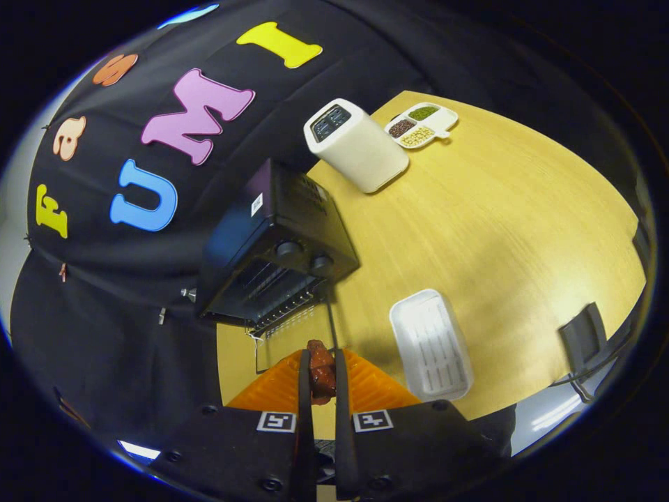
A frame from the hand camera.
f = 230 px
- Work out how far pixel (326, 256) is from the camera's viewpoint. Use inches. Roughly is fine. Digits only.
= 13
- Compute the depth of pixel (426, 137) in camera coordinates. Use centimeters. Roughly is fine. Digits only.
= 37
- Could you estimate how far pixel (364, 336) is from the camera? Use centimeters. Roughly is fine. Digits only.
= 34
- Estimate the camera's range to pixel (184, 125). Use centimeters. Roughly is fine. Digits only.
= 52
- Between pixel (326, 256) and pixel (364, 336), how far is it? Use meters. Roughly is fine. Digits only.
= 0.16
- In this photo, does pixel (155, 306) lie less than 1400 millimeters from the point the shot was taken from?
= yes
